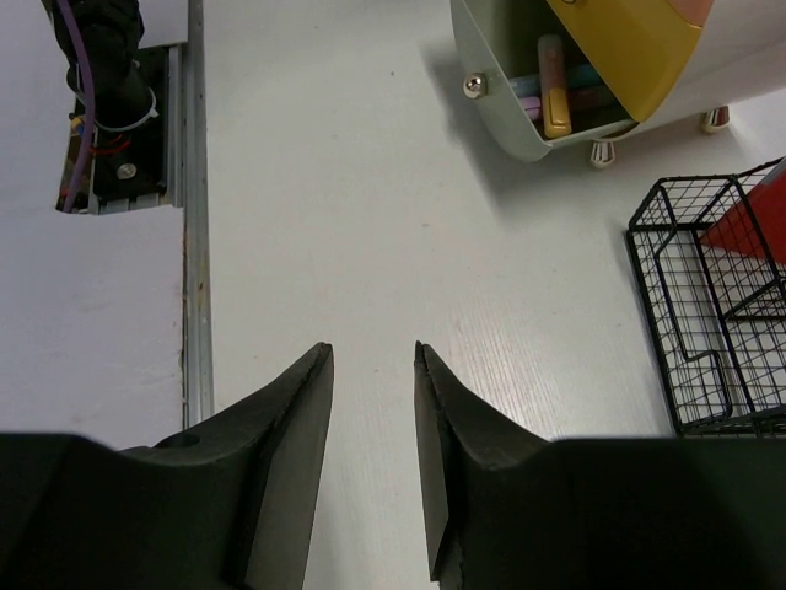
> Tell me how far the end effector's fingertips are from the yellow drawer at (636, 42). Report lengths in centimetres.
That's about 33 cm.
